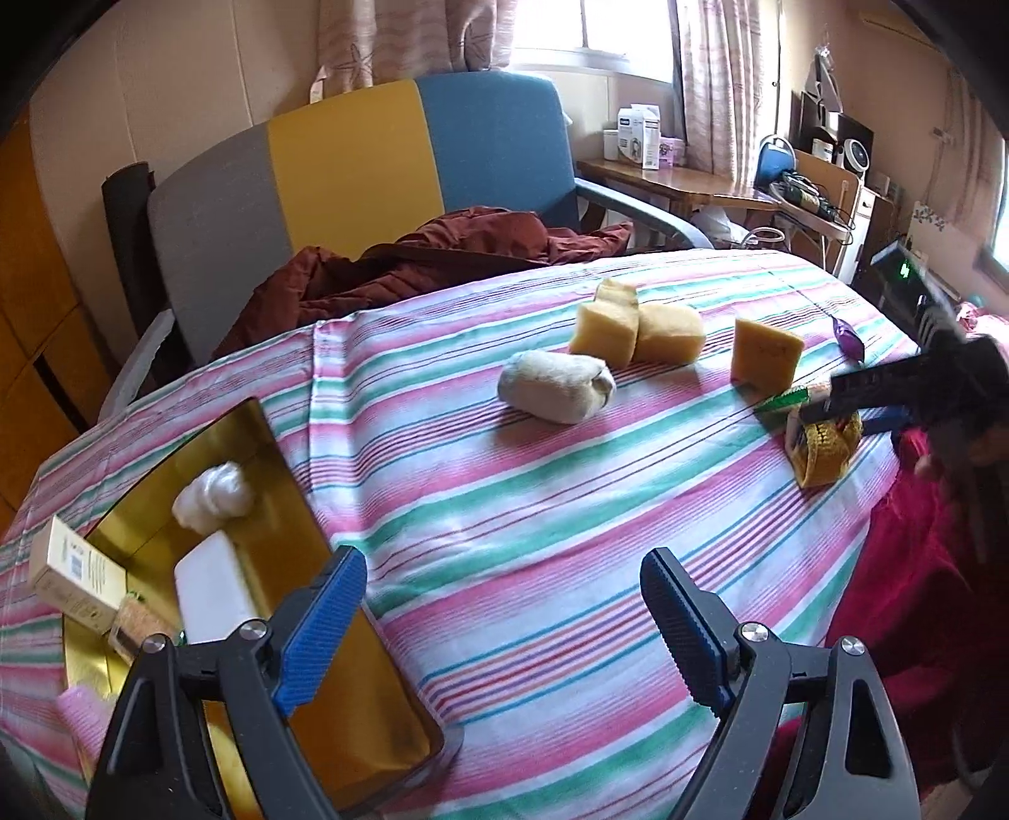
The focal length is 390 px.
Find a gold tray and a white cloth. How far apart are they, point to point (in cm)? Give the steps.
Gold tray: pixel (369, 738), depth ≈ 15.1 cm
White cloth: pixel (562, 388), depth ≈ 26.0 cm
Difference across the image ≈ 22.1 cm
Depth difference = 26.0 - 15.1 = 10.9 cm
Total distance = √(difference across the image² + depth difference²) = √(22.1² + 10.9²) = 24.6 cm
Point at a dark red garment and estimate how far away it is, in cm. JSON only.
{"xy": [474, 243], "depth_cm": 52.6}
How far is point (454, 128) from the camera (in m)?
0.700
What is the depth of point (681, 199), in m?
0.776
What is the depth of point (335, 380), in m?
0.355
